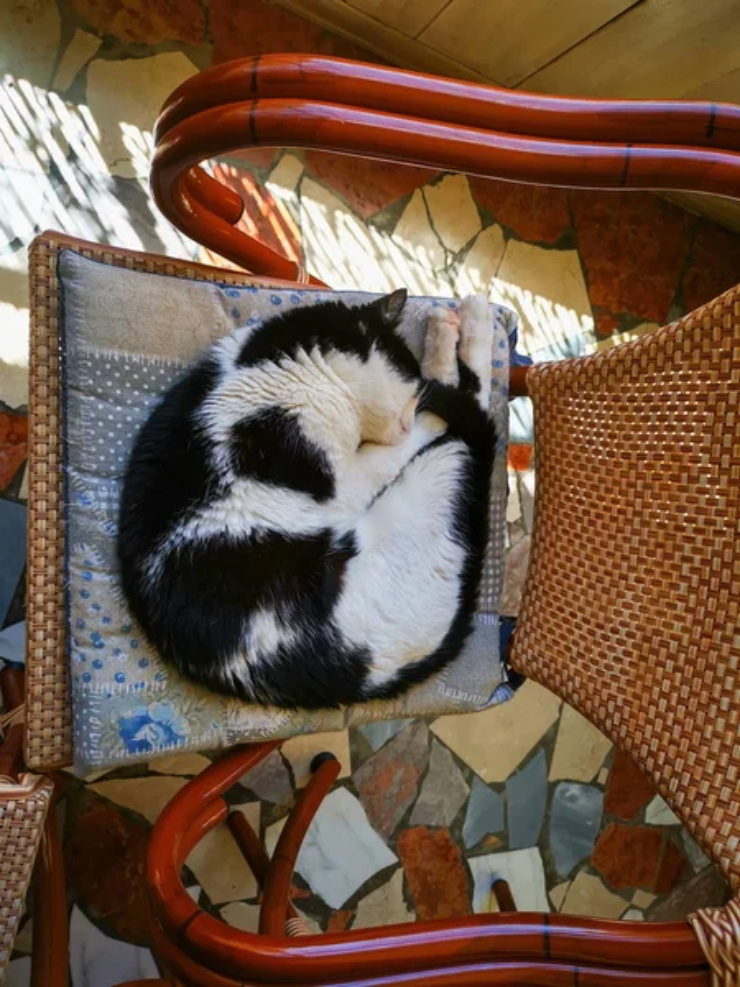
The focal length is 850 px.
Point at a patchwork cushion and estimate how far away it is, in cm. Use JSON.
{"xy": [97, 448], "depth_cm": 66.2}
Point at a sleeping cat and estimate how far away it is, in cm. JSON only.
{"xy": [316, 505], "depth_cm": 72.3}
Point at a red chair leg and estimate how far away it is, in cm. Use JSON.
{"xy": [293, 846], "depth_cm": 104.3}
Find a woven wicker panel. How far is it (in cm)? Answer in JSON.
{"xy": [50, 486], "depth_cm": 66.4}
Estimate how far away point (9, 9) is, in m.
1.11
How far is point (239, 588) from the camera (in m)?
0.68
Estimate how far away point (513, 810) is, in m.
1.42
